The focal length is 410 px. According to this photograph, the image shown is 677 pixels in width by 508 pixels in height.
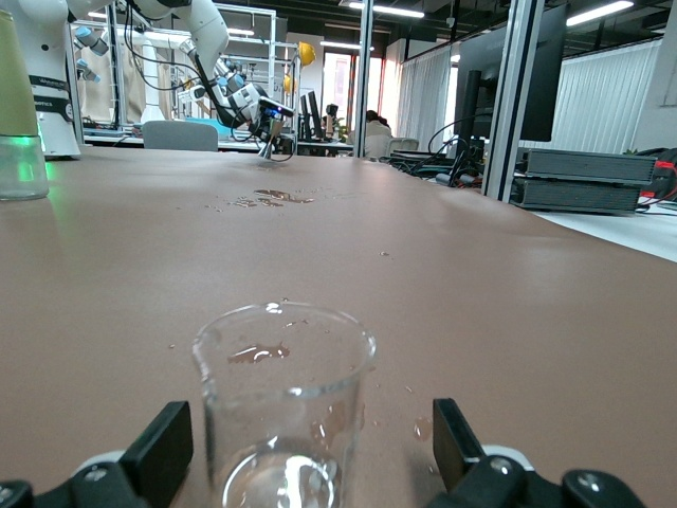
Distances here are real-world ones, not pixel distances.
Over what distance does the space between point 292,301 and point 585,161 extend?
774 mm

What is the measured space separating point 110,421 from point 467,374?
0.171 m

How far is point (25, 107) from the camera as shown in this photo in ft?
1.768

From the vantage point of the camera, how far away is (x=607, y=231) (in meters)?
0.670

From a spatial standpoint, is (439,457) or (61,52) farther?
(61,52)

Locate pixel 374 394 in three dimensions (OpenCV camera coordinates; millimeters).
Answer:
(16, 67, 198)

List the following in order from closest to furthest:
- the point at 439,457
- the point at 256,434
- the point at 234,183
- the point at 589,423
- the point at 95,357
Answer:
the point at 439,457, the point at 256,434, the point at 589,423, the point at 95,357, the point at 234,183

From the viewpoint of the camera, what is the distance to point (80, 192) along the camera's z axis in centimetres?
64.8

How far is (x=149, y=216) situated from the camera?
1.703 feet

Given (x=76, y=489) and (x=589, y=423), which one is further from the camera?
(x=589, y=423)

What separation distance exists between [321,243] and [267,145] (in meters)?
0.848

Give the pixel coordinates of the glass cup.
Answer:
[284, 407]

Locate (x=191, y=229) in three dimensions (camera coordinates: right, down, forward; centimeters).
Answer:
(-17.1, -3.1, 46.9)

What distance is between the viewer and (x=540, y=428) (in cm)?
18.1

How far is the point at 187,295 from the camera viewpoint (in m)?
0.293

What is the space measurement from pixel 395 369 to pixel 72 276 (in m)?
0.256

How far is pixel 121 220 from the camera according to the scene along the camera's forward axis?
48.5 centimetres

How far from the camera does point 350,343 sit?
24.2 centimetres
